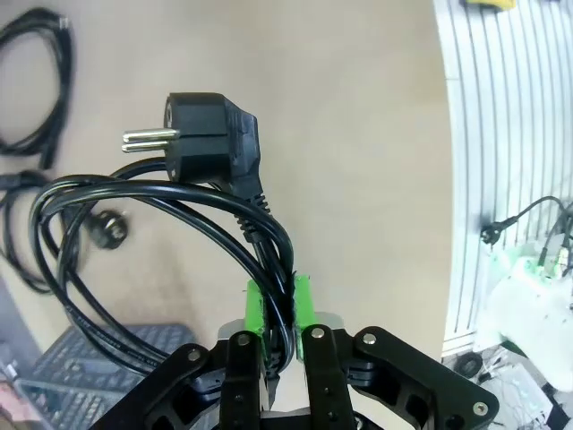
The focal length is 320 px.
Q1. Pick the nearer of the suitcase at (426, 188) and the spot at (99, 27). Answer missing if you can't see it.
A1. missing

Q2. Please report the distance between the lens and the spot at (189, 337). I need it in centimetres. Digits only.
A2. 35.0

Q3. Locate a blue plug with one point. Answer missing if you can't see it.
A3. missing

